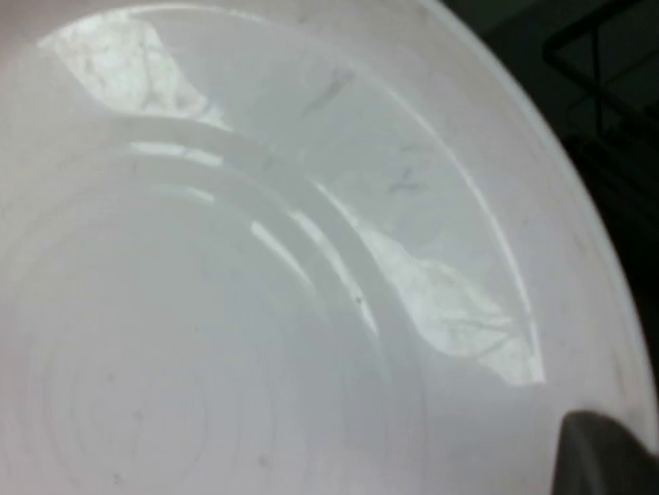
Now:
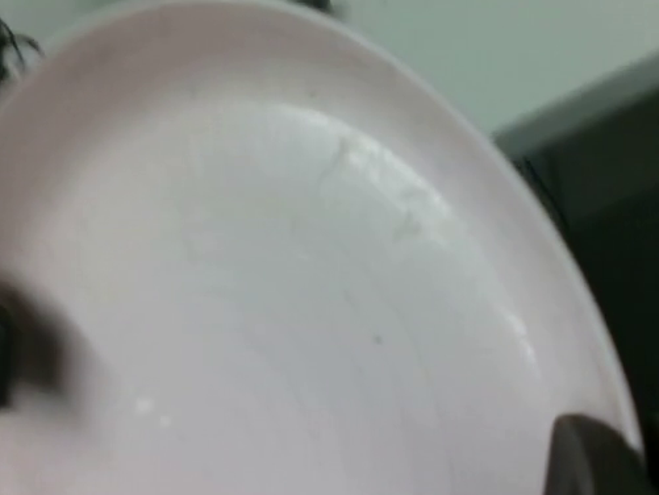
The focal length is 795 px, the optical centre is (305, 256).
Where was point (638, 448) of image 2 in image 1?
on the gripper
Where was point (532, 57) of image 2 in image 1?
out of view
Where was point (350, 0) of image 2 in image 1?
out of view
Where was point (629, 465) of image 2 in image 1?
on the gripper
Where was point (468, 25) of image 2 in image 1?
out of view
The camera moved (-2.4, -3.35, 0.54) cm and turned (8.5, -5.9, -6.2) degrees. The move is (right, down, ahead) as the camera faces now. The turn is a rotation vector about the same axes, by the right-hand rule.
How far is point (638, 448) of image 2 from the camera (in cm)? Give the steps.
Same point in image 1: it moves with the camera, so can't triangulate
Depth ≈ 10.4 cm
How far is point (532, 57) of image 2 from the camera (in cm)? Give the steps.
Same point in image 1: out of view, so can't triangulate
Depth ≈ 79.0 cm
